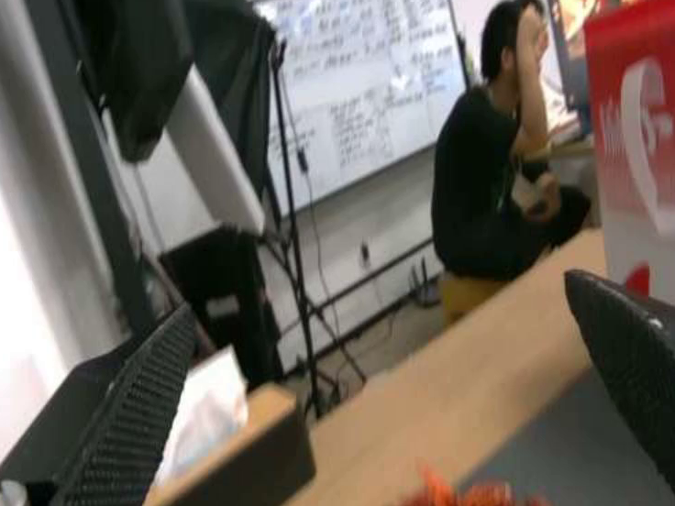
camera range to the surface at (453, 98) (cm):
300.8
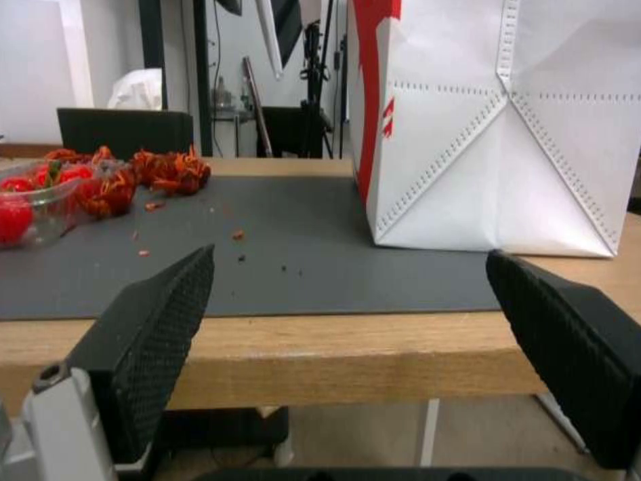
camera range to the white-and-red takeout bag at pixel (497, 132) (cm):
24.5
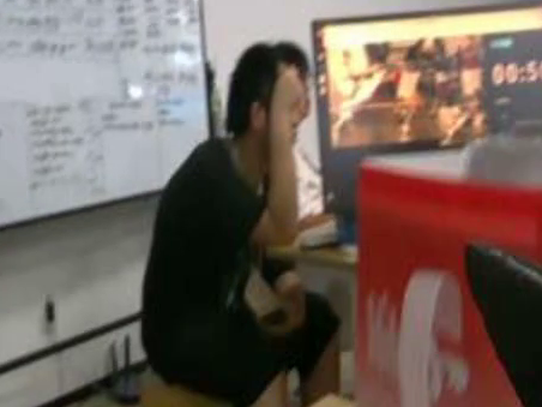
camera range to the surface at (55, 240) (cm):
266.7
